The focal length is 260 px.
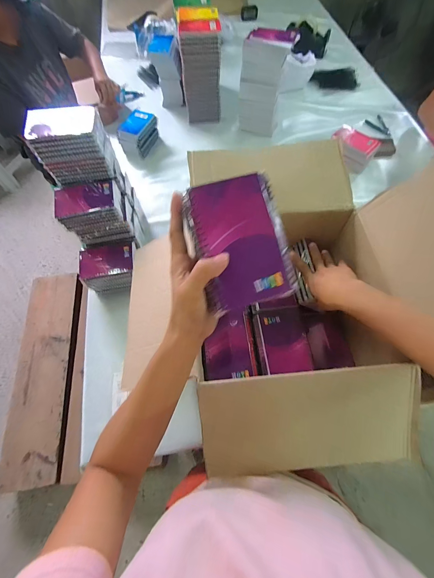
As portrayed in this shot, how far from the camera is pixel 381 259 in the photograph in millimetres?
414

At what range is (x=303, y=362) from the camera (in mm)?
459

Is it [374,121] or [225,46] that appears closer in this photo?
[374,121]

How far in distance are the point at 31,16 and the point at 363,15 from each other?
2.172 metres

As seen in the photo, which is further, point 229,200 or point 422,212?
point 422,212

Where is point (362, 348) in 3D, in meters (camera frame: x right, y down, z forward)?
(0.280, 0.115, 0.503)

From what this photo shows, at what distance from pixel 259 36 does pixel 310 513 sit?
3.940 feet

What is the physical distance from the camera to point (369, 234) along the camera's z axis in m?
0.438

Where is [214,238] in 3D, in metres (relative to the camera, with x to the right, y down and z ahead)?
(-0.003, -0.051, 0.263)

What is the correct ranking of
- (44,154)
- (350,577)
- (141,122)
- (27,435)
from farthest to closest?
(27,435), (141,122), (44,154), (350,577)

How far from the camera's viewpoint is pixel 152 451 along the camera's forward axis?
328 mm

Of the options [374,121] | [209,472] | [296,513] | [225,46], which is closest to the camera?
[296,513]

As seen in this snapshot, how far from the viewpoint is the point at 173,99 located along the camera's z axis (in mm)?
1162

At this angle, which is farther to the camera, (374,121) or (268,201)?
(374,121)

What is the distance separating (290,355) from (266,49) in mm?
990

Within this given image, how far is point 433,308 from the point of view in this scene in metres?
0.337

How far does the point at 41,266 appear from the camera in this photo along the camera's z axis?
1982mm

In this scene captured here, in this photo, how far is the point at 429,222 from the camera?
352mm

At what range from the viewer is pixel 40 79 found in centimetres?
103.3

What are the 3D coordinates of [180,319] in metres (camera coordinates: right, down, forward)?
(-0.037, 0.030, 0.261)

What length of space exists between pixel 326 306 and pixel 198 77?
104.9cm

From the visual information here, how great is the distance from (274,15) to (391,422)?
2.230 metres

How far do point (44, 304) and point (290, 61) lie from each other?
69.92 inches
